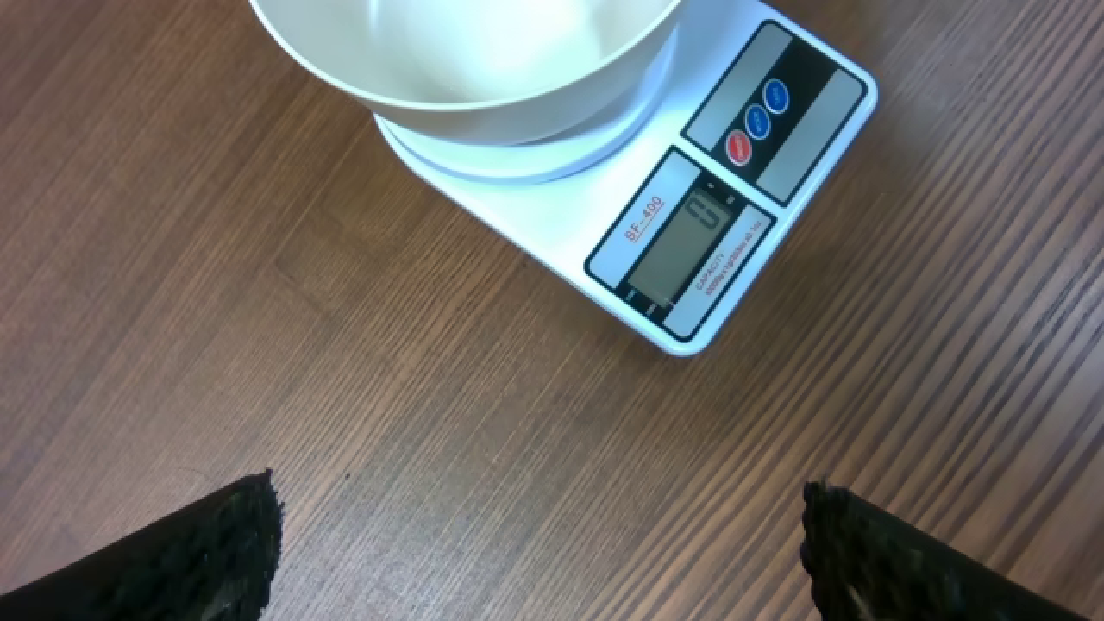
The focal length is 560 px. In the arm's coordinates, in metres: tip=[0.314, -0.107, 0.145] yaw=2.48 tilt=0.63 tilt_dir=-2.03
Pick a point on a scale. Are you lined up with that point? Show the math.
Scale: at (652, 200)
Where the gripper would land if it went straight down: (602, 442)
Offset right in the picture: about 0.024 m
Offset up in the picture: about 0.103 m
Picture right, in the arm's axes = (cos(yaw), sin(yaw)) = (cos(2.48), sin(2.48)) = (-0.789, 0.614)
Picture up, in the arm's axes = (-sin(yaw), cos(yaw)) = (-0.614, -0.789)
Move = offset right * picture right + offset up * picture up = 0.024 * (-0.789, 0.614) + 0.103 * (-0.614, -0.789) = (-0.082, -0.067) m
New position = tip + move = (0.314, -0.107) + (-0.082, -0.067) = (0.232, -0.174) m
Length of the move = sqrt((-0.082)^2 + (-0.067)^2) = 0.106 m
Lined up (within 0.02 m)? 0.106 >= 0.02, so no
